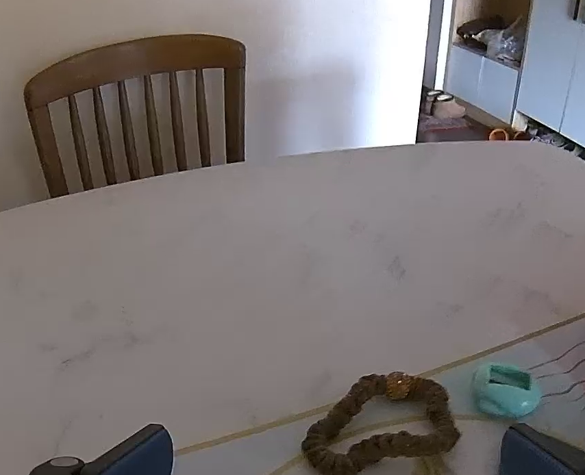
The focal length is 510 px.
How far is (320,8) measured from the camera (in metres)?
1.10

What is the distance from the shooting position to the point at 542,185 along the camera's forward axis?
47.5 cm

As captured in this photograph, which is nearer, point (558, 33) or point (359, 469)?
point (359, 469)

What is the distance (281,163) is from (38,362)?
296mm

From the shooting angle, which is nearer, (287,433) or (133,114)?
(287,433)

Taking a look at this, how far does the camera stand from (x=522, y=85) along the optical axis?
7.799ft

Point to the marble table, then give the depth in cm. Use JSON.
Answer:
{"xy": [207, 275], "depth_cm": 34.8}

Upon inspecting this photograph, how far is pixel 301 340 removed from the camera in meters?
0.29

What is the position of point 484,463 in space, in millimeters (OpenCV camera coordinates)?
(93, 109, 219)

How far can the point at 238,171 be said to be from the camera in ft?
1.56

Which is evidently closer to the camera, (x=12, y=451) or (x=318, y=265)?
(x=12, y=451)

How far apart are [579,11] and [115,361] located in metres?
2.41

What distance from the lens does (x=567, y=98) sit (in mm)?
2116

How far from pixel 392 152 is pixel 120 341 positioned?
33.9 centimetres

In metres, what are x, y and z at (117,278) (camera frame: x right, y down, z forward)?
(-0.123, 0.026, 0.346)

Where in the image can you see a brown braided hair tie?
(381, 426)

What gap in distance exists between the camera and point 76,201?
0.44m

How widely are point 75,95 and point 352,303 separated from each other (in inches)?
32.98

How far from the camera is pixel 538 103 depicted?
230.5 cm
